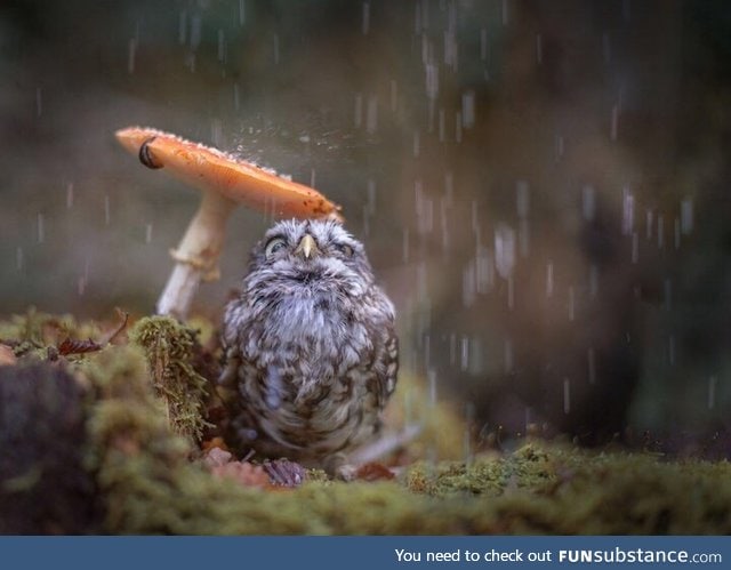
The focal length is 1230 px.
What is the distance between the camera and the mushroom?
Approx. 90 cm.
